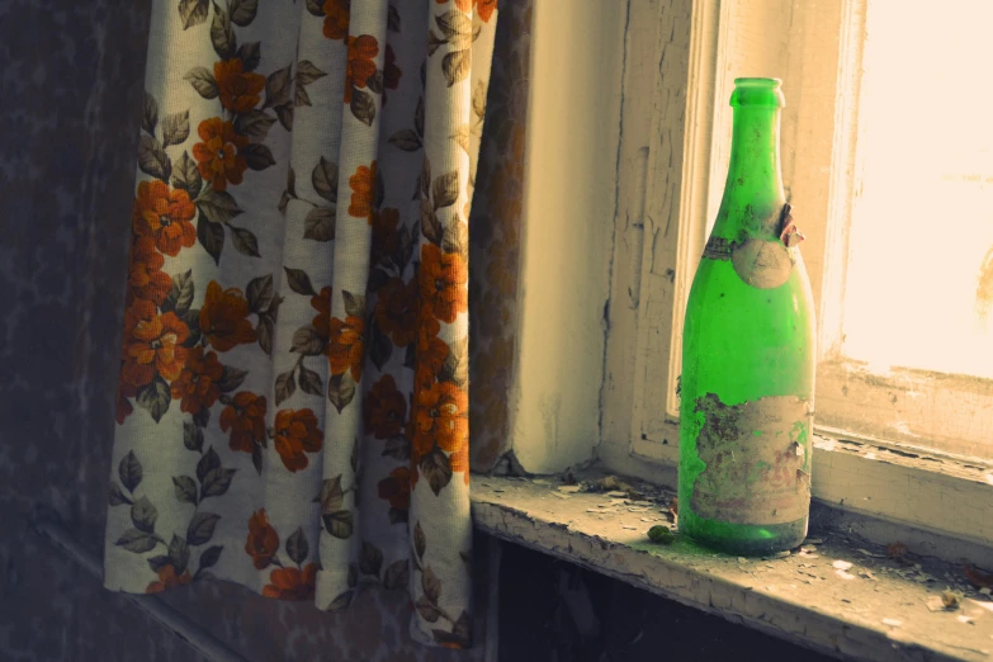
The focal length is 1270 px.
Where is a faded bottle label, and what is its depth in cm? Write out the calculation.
Position in the image: (753, 460)
Endpoints: (742, 523), (765, 397)
Span in the image = √((765 − 742)² + (523 − 397)²) = 128 px
True span ≈ 8.0 cm
Depth = focal length × true span / span in the image = 1270 × 8.0 / 128 = 79.4 cm
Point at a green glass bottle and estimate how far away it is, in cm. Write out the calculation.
Position in the image: (747, 353)
Endpoints: (743, 554), (759, 79)
Span in the image = √((759 − 743)² + (554 − 79)²) = 475 px
True span ≈ 30.0 cm
Depth = focal length × true span / span in the image = 1270 × 30.0 / 475 = 80.2 cm
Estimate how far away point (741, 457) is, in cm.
79.0
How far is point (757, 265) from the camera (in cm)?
79.5
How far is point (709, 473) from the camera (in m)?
0.80
